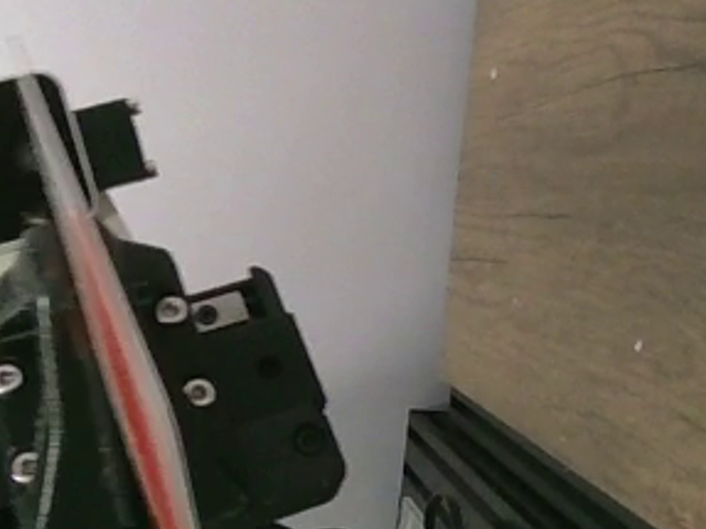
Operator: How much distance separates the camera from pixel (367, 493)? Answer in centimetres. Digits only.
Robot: 74.7
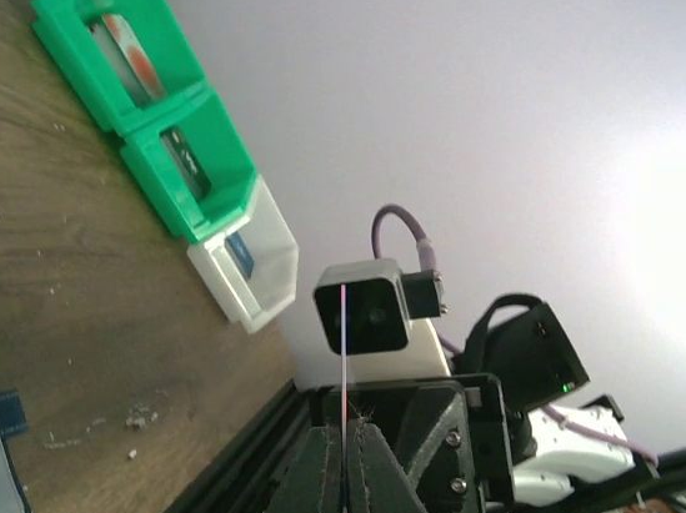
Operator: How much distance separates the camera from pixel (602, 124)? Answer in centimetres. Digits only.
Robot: 71.5
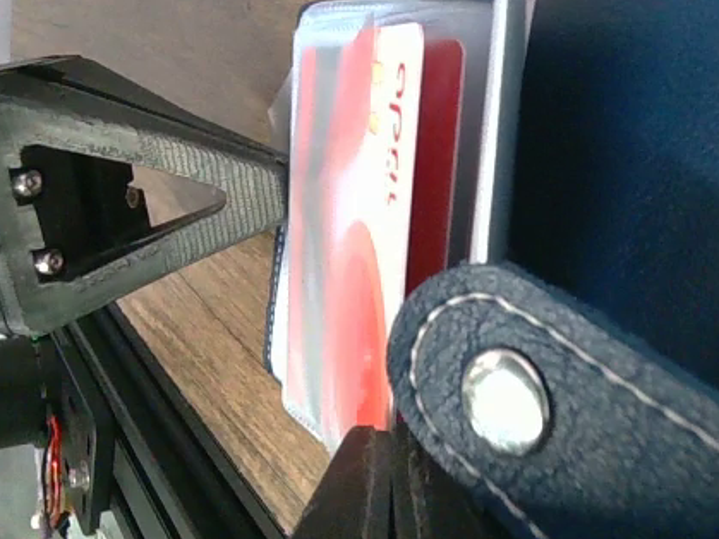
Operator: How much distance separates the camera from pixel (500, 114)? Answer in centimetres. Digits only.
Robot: 9.0
